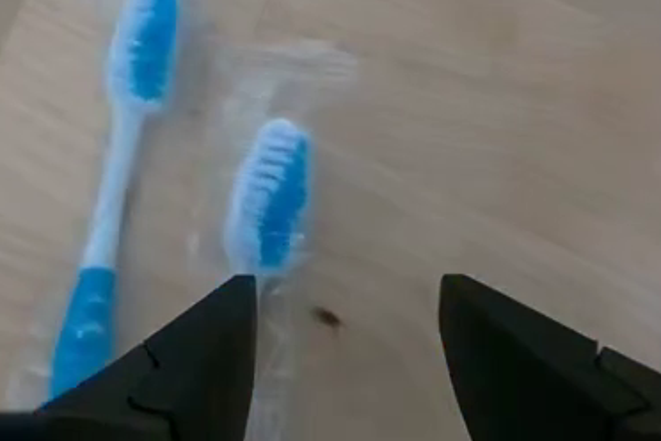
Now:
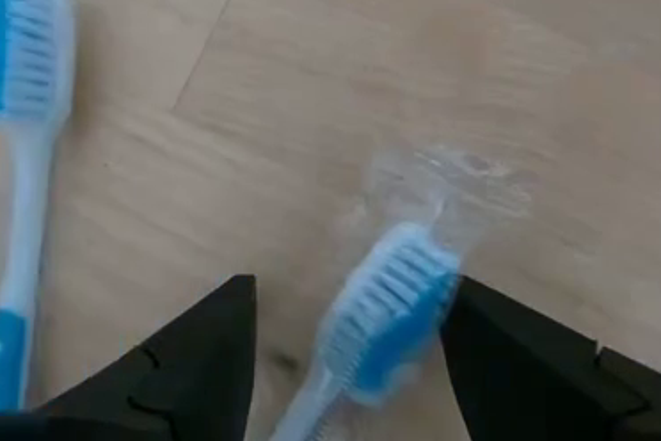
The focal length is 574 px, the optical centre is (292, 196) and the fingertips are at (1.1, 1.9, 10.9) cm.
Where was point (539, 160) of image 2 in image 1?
[563, 131]
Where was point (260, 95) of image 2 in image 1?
[307, 72]
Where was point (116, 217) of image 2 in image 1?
[178, 188]
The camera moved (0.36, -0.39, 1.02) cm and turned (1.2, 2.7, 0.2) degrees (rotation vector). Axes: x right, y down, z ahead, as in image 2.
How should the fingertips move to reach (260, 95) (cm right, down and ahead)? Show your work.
Match in image 1: (307, 72)
Lens distortion: small
Corrected for the turn = (307, 72) rotated by (-1.2, -2.7, -0.2) degrees = (280, 85)
Parallax in x = 280 - 260 = 20 px
Pixels from centre = 280 - 292 = -12 px
Depth = (focal length * move right - pixels from centre * move ahead) / parallax = (574 * 0.36 - (-12) * 1.02) / 20 = (206.64 - (-12.24)) / 20 = 218.88 / 20 = 10.9 cm
Right of the camera = (x - centre x) * depth / focal length = (260 - 292) * 10.9 / 574 = -0.6 cm
Down from the camera = (y - centre y) * depth / focal length = (95 - 196) * 10.9 / 574 = -1.9 cm
Offset = (right, down, depth) - fingertips = (-0.6, -1.9, 10.9) - (1.1, 1.9, 10.9) = (-1.7, -3.8, 0.0) cm
Between the fingers? no
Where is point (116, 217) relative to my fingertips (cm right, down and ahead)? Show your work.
Match in image 1: (178, 188)
Lens distortion: small
Corrected for the turn = (178, 188) rotated by (-1.2, -2.7, -0.2) degrees = (150, 200)
Parallax in x = 150 - 116 = 34 px
Pixels from centre = 150 - 292 = -142 px
Depth = (focal length * move right - pixels from centre * move ahead) / parallax = (574 * 0.36 - (-142) * 1.02) / 34 = (206.64 - (-144.84)) / 34 = 351.48 / 34 = 10.3 cm
Right of the camera = (x - centre x) * depth / focal length = (116 - 292) * 10.3 / 574 = -3.2 cm
Down from the camera = (y - centre y) * depth / focal length = (217 - 196) * 10.3 / 574 = 0.4 cm
Offset = (right, down, depth) - fingertips = (-3.2, 0.4, 10.3) - (1.1, 1.9, 10.9) = (-4.3, -1.5, -0.6) cm
Between the fingers? maybe
